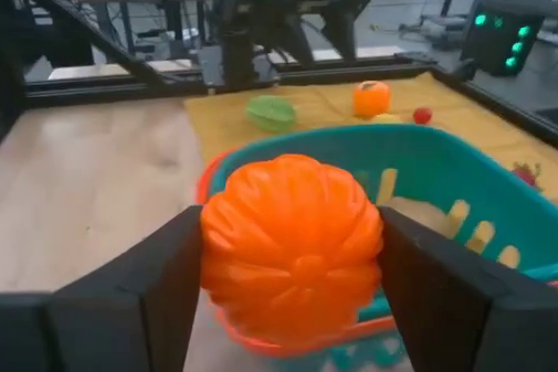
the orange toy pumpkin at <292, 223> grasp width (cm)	4.5
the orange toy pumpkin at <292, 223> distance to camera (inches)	3.3
